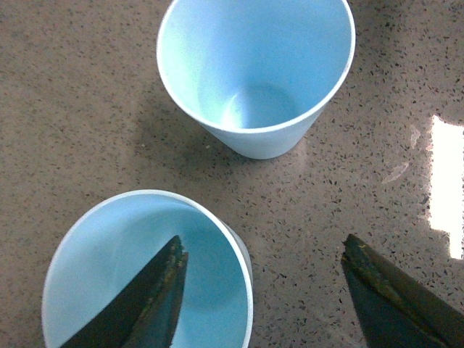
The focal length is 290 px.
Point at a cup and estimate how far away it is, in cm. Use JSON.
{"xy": [254, 68], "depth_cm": 17.8}
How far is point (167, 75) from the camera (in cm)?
11.7
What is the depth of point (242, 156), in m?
0.191
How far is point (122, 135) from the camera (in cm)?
20.6
